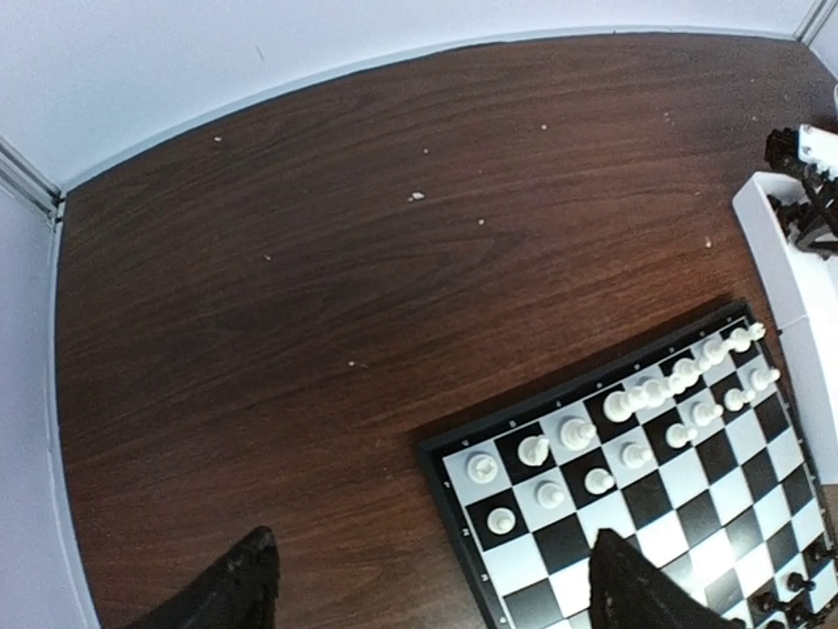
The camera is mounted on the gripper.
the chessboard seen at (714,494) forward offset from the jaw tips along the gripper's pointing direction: 116 millimetres.
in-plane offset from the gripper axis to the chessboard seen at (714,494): 192 millimetres to the right, 118 millimetres down.
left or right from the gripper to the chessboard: Right.
